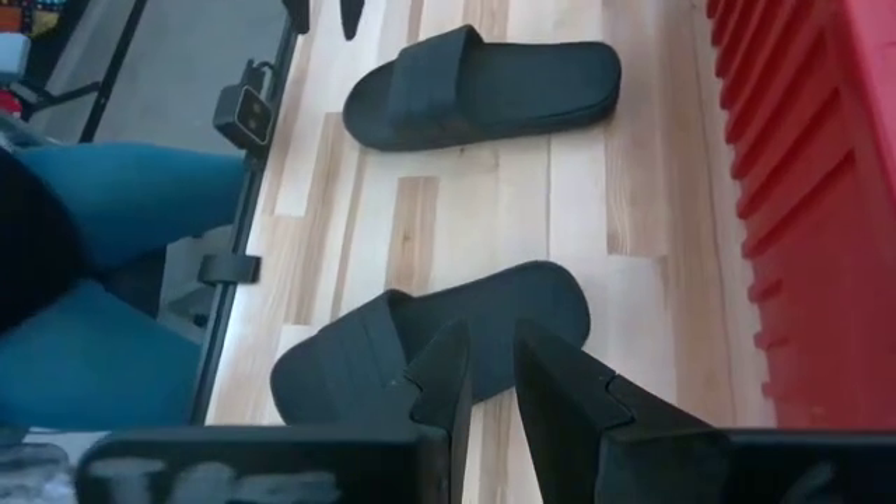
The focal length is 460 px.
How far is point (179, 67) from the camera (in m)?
1.830
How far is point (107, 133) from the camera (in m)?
1.799
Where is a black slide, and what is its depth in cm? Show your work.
Pixel: (465, 90)
Opposite edges: (346, 101), (620, 63)
Apparent span = √((620 - 346)² + (101 - 63)²) = 277 px
Actual span ≈ 23.9 cm
Depth = focal length · actual span / apparent span = 460 · 23.9 / 277 = 39.7 cm
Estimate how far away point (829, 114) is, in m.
0.209
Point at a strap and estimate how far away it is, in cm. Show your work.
Pixel: (422, 109)
Opposite edges: (424, 130), (441, 33)
Apparent span = √((441 - 424)² + (130 - 33)²) = 98 px
Actual span ≈ 8.4 cm
Depth = focal length · actual span / apparent span = 460 · 8.4 / 98 = 39.4 cm
